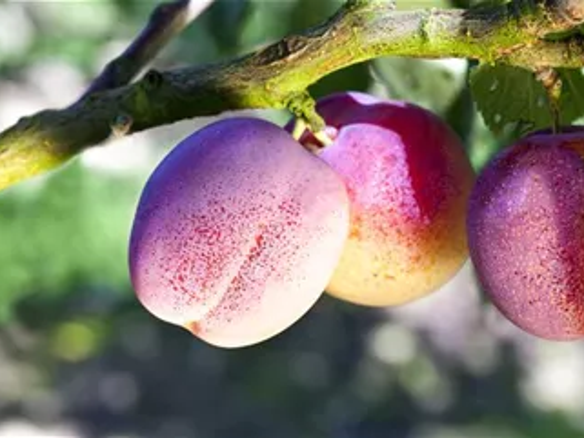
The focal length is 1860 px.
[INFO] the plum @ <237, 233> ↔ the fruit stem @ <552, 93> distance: 7 cm.
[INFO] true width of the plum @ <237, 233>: 4 cm.
